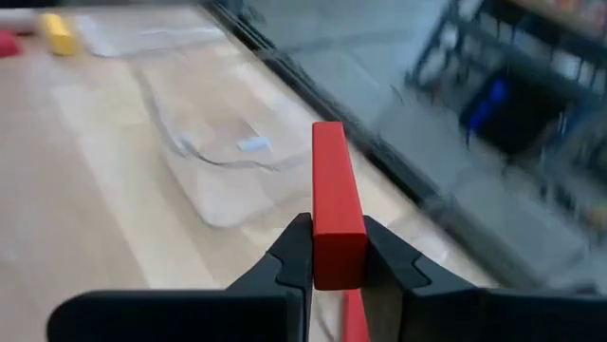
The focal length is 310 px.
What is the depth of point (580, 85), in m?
1.56
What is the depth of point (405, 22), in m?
3.22
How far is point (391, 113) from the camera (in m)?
2.25
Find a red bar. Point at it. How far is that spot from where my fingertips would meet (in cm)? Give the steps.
Where the fingertips would meet: at (336, 226), depth ≈ 10.9 cm
Red bar: at (340, 234), depth ≈ 8.3 cm
Forward = object depth - fingertip depth = 8.3 - 10.9 = -2.6 cm
Right of the fingertips ≈ -0.2 cm
Down from the fingertips ≈ -0.2 cm
Total distance = sqrt(forward^2 + right^2 + down^2) = sqrt((-2.6)^2 + (-0.2)^2 + (-0.2)^2) = 2.6 cm
